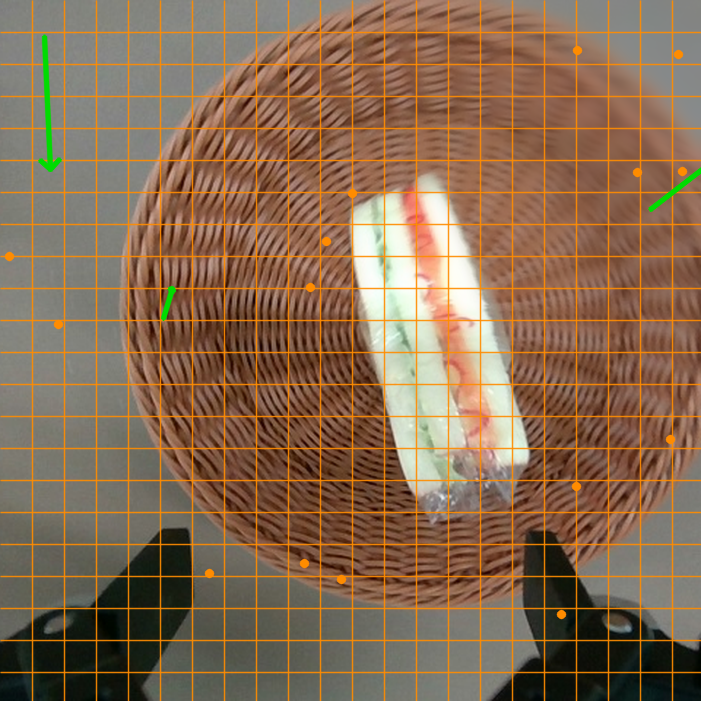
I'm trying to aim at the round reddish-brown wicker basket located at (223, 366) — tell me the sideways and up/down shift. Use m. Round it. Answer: left: 0.09m, up: 0.02m
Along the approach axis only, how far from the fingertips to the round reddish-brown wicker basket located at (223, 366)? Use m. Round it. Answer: 0.16m
